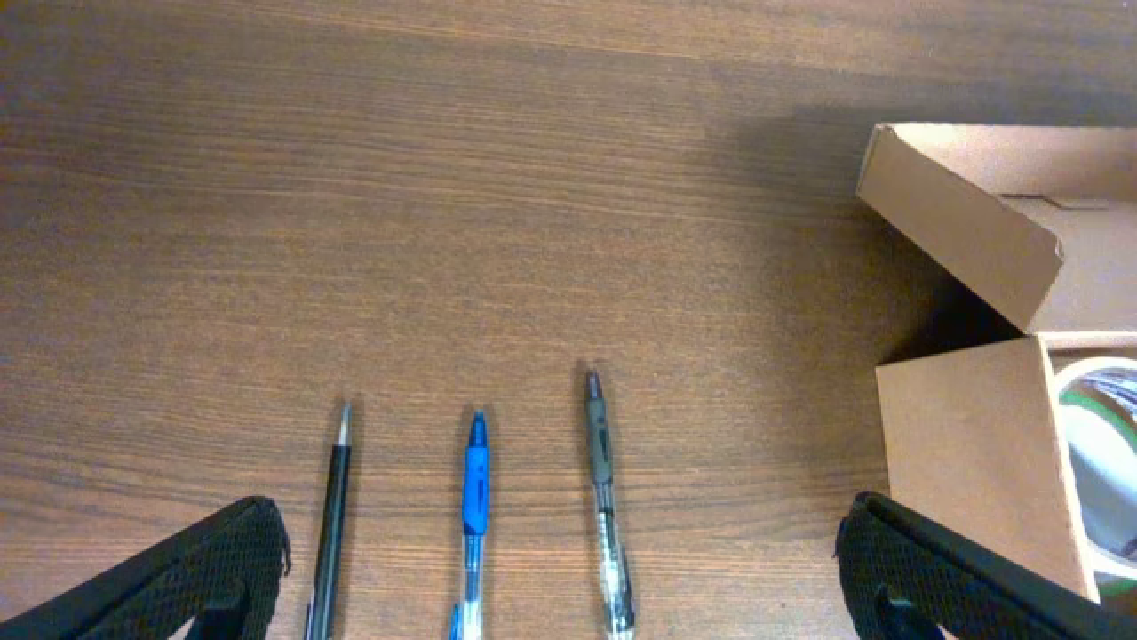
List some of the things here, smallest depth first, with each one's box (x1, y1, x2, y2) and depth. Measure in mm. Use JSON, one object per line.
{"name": "cardboard box", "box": [858, 124, 1137, 601], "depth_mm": 210}
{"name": "black pen", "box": [304, 402, 352, 640], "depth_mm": 262}
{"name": "blue pen", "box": [449, 411, 490, 640], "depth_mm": 269}
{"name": "gray pen", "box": [586, 370, 634, 640], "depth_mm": 276}

